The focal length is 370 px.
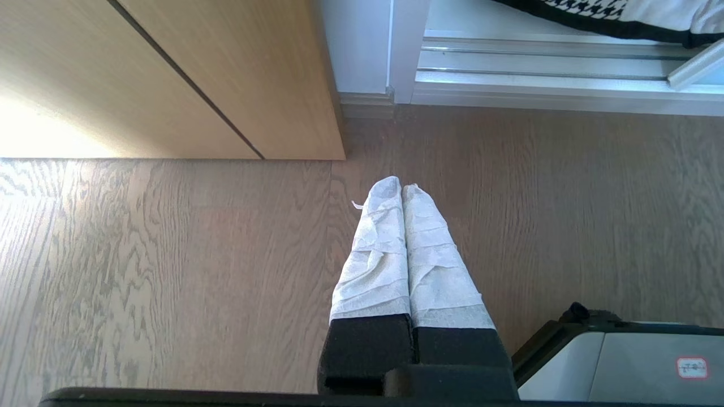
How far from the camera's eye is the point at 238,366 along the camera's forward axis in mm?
678

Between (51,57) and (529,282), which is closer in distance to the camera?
(51,57)

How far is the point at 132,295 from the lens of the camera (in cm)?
70.7

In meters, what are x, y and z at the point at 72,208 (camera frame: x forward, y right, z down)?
(0.739, -0.581, 0.004)

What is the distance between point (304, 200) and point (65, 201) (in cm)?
48.2

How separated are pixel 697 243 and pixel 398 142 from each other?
24.13 inches

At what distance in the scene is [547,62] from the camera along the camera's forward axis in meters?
0.704

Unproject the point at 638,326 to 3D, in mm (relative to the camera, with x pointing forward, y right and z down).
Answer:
(436, 330, 142)

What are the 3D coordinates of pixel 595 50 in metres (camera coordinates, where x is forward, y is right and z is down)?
(0.702, 0.447, -0.300)

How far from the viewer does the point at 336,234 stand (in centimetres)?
72.7

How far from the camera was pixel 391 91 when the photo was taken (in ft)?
2.318

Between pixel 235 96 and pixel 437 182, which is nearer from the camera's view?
pixel 235 96

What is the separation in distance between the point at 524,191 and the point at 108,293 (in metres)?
0.840

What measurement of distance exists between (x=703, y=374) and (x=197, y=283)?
2.508 ft

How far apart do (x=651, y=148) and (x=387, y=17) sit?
2.042 feet

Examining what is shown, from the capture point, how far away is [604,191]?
0.734 metres

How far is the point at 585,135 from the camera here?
75.7cm

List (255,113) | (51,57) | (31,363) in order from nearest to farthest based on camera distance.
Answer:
(51,57)
(255,113)
(31,363)

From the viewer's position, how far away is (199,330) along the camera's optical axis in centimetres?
69.1

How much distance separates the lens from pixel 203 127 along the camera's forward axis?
0.578m

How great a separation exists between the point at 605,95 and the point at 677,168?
0.216 meters

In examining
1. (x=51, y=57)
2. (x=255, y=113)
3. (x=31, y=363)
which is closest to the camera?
(x=51, y=57)

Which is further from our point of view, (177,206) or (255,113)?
(177,206)
